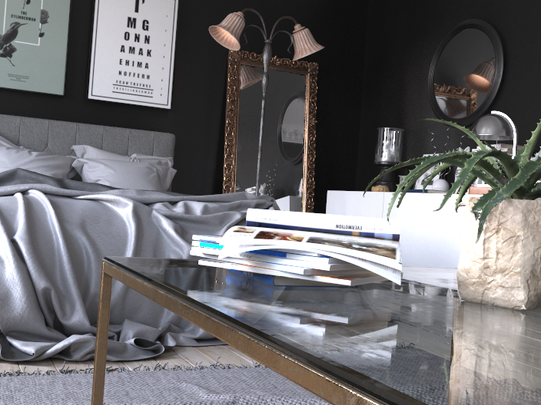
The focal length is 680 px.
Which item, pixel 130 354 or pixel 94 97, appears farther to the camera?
pixel 94 97

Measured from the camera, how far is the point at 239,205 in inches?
155

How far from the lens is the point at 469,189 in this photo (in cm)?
476

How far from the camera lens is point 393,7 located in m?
6.85

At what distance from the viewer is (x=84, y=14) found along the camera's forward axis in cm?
599

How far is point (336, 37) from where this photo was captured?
712cm

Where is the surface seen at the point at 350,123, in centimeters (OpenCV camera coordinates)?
(85, -84, 722)

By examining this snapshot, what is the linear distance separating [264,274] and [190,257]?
2.23 metres

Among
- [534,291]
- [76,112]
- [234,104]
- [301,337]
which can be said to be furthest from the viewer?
[234,104]

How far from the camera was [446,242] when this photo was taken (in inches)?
194

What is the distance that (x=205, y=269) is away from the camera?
1484 mm

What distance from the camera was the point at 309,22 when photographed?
697cm

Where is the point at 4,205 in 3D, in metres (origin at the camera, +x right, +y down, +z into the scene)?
(-1.31, 0.01, 3.34)

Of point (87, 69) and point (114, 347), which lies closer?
point (114, 347)

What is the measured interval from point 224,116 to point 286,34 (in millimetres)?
1082

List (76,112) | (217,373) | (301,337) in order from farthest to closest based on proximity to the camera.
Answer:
(76,112) → (217,373) → (301,337)

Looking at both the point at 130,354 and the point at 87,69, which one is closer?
the point at 130,354

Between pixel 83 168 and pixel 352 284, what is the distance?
15.5 feet

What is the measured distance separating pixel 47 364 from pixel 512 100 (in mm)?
4072

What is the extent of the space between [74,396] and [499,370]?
1936mm

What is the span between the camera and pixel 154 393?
96.4 inches

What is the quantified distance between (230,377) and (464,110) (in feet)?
12.5

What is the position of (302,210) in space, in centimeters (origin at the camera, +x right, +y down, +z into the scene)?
(32, 8, 682)
